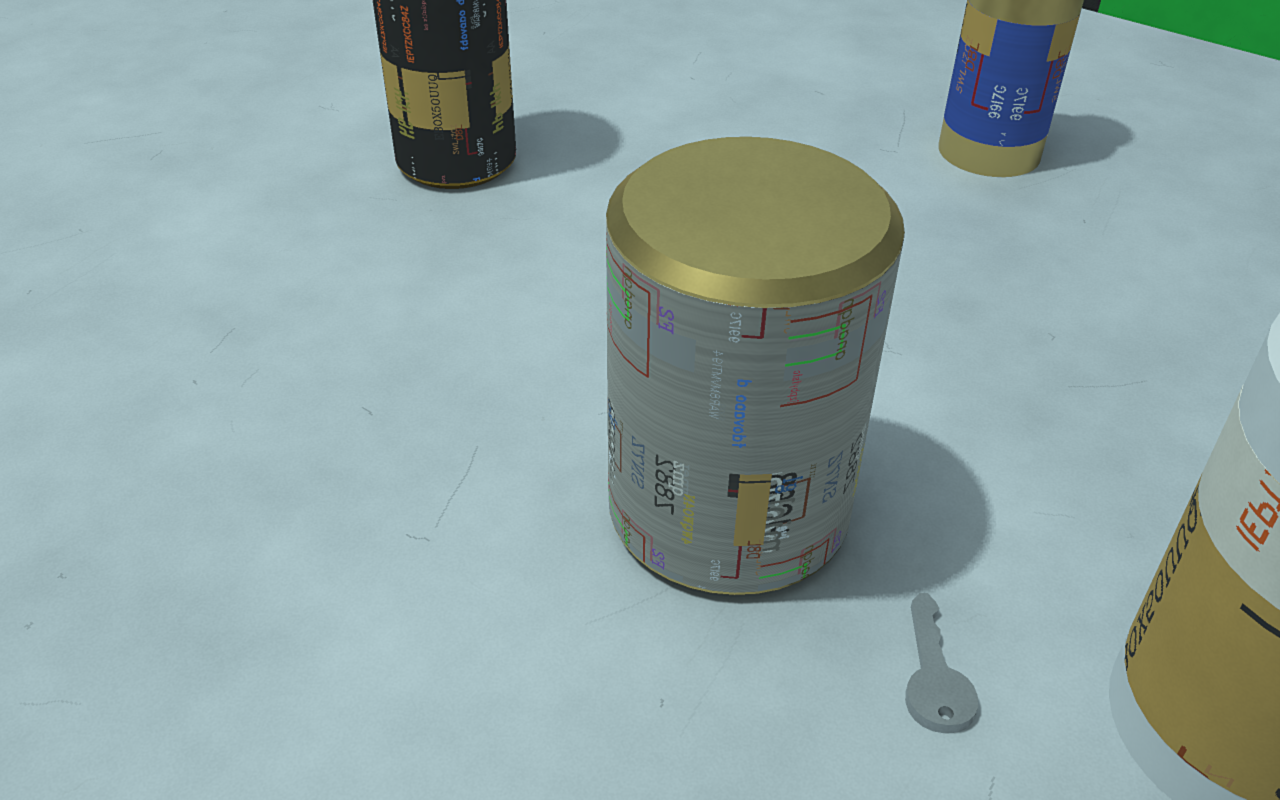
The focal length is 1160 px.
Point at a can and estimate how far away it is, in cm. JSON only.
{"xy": [743, 356], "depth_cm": 27.3}
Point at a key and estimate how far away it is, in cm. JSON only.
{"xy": [937, 678], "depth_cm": 30.9}
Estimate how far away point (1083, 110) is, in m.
0.561
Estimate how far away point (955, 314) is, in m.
0.437
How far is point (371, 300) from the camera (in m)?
0.439
